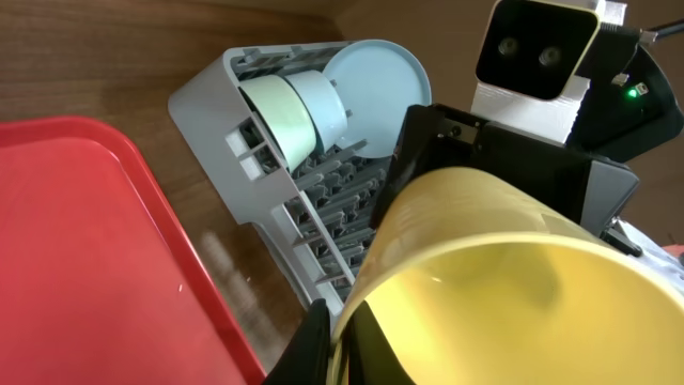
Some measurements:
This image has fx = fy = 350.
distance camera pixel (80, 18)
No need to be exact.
Close to 0.35 m.
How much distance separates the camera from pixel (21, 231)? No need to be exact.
It's 0.25 m away.
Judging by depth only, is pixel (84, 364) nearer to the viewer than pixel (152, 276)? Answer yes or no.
Yes.
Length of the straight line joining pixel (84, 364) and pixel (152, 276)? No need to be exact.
That's roughly 0.08 m.
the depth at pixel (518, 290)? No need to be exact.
The camera is 0.12 m from pixel (518, 290).
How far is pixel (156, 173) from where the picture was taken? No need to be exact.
Close to 0.35 m.
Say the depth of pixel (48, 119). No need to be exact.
Its depth is about 0.28 m.
